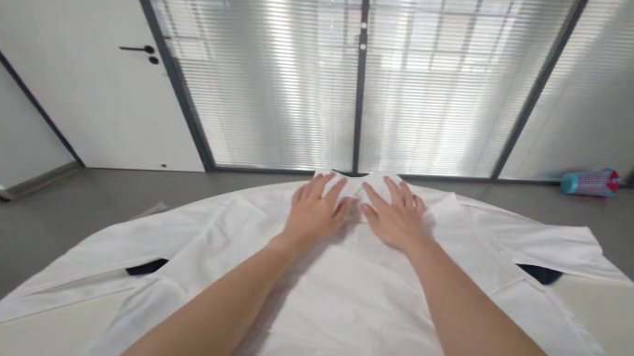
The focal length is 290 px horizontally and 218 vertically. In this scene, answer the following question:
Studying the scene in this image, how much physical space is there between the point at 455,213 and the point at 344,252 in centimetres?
21.9

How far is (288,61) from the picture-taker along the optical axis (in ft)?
12.20

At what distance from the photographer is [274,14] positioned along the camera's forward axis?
3.39m

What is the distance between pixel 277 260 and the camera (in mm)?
348

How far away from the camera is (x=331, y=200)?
17.61 inches

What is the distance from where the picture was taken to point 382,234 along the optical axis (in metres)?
0.41

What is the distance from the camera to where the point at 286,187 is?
62.1cm

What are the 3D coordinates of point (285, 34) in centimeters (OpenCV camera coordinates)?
(-30.5, -198.1, 359.0)

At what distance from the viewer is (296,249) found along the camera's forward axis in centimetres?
37.5

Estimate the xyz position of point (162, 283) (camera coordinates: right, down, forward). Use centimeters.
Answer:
(-18.8, 17.2, 36.8)

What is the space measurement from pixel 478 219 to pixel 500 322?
0.831 feet

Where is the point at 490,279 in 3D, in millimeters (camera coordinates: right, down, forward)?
(226, 174, 336)

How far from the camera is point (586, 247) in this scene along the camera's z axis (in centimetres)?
39.3

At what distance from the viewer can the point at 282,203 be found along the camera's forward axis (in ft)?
1.85

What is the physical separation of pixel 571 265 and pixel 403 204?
0.28 meters
